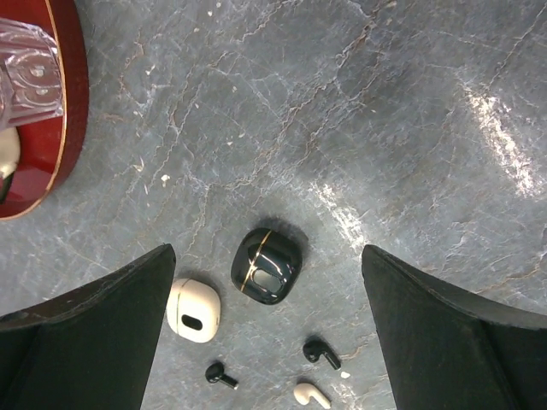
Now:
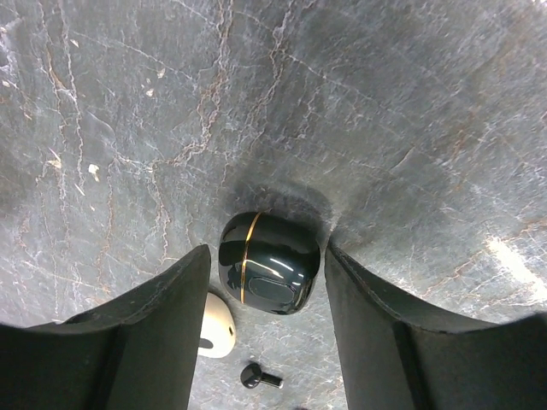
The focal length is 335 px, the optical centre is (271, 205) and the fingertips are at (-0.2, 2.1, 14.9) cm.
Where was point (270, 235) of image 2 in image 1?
[276, 244]
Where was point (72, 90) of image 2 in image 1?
[179, 128]
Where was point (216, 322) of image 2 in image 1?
[210, 311]
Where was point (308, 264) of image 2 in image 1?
[293, 271]
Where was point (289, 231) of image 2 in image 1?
[288, 245]
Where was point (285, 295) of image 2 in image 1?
[275, 286]
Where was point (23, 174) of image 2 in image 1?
[107, 169]
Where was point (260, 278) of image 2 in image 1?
[262, 270]
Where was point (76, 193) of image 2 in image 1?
[141, 191]
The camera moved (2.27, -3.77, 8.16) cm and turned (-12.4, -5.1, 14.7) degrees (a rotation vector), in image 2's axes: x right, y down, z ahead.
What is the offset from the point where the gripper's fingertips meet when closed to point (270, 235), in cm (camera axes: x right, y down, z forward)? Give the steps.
Same point in image 1: (276, 244)
Lens distortion: small
Corrected for the turn = (276, 244) rotated by (12.4, 5.1, -14.7) degrees = (306, 166)
Parallax in y = 166 - 235 = -69 px
Pixels from centre = 166 - 205 = -39 px
Depth = (focal length × move down - pixels from centre × move ahead) / parallax = (335 × (-3.77) - (-39) × 8.16) / (-69) = (-1262.95 - (-318.24)) / (-69) = -944.71 / (-69) = 13.7 cm
Right of the camera = (x - centre x) × depth / focal length = (270 - 271) × 13.7 / 335 = 0.0 cm
Down from the camera = (y - centre y) × depth / focal length = (235 - 205) × 13.7 / 335 = 1.2 cm
From the fingertips = (right, down, depth) - fingertips = (0.0, 1.2, 13.7) - (-0.2, 2.1, 14.9) = (0.2, -0.9, -1.2) cm
Would the fingertips close on that exact spot? maybe
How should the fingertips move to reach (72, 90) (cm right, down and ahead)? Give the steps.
Same point in image 1: (179, 128)
Lens distortion: small
Corrected for the turn = (179, 128) rotated by (12.4, 5.1, -14.7) degrees = (178, 74)
Parallax in x = 178 - 72 = 106 px
Pixels from centre = 178 - 271 = -93 px
Depth = (focal length × move right - pixels from centre × move ahead) / parallax = (335 × 2.27 - (-93) × 8.16) / 106 = (760.45 - (-758.88)) / 106 = 1519.33 / 106 = 14.3 cm
Right of the camera ≈ -8.7 cm
Down from the camera ≈ -5.0 cm
From the fingertips = (right, down, depth) - fingertips = (-8.7, -5.0, 14.3) - (-0.2, 2.1, 14.9) = (-8.5, -7.1, -0.6) cm
Would the fingertips close on that exact spot? no
